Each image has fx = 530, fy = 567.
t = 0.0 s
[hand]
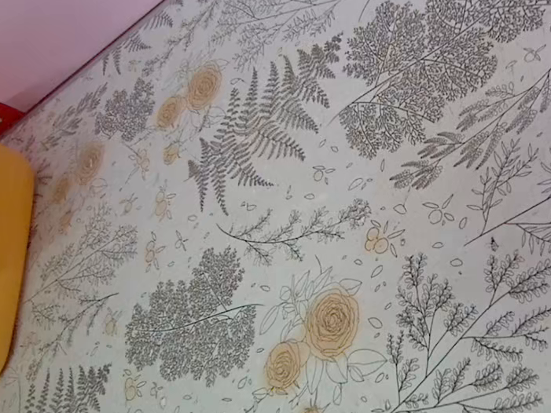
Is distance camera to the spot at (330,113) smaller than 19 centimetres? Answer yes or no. no
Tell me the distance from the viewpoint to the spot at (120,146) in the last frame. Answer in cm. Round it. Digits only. 53
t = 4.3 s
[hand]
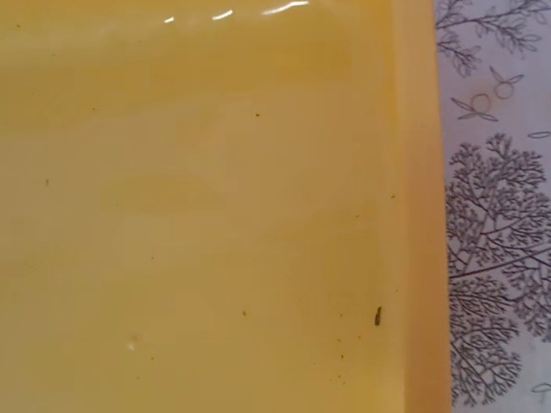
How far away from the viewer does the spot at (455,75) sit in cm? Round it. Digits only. 18
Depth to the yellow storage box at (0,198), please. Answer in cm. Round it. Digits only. 23
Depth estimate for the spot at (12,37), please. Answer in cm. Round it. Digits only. 23
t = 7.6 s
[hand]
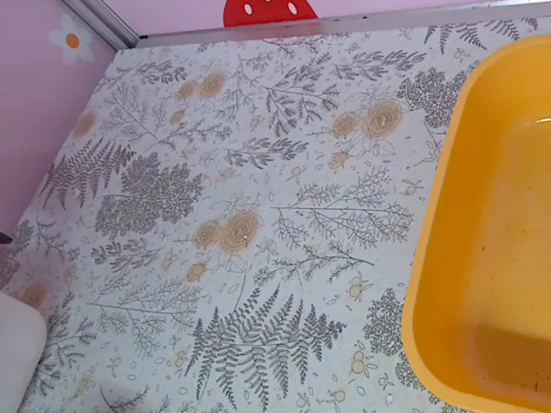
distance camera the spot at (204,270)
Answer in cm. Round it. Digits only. 54
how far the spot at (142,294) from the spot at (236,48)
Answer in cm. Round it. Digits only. 30
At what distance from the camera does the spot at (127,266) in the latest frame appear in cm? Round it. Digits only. 62
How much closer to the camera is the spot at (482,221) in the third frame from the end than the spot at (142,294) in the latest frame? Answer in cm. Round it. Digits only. 32
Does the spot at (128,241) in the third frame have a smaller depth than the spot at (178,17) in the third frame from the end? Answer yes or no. no
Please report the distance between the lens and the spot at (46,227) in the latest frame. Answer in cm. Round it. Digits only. 74
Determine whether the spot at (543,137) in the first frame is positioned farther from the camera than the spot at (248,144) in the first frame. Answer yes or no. no
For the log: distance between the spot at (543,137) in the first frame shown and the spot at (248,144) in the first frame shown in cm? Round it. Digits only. 22
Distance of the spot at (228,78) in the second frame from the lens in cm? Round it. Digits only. 20
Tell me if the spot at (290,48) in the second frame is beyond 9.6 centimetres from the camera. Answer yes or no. yes
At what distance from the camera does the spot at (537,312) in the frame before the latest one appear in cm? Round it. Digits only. 16
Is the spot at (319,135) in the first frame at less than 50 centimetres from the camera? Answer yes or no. yes
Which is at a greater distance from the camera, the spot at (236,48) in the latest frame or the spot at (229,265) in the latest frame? spot at (236,48) in the latest frame
